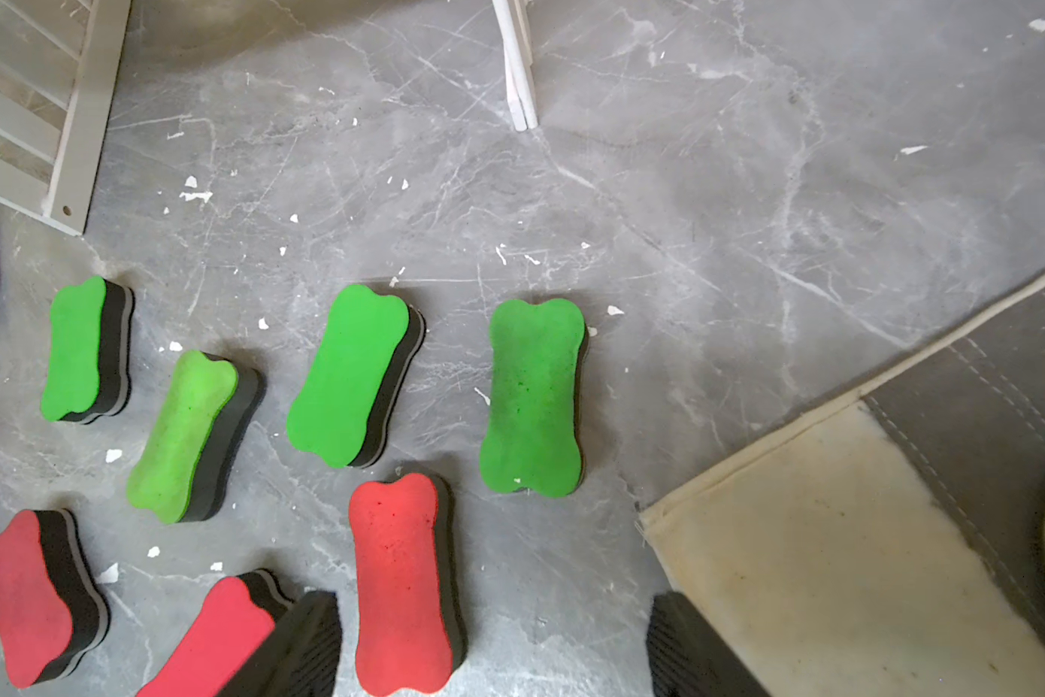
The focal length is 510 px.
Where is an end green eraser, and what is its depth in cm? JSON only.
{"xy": [86, 391], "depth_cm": 25.9}
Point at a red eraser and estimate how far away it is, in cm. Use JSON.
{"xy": [411, 635], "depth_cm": 18.6}
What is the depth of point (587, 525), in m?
0.198
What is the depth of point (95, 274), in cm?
30.5
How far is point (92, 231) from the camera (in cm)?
31.4
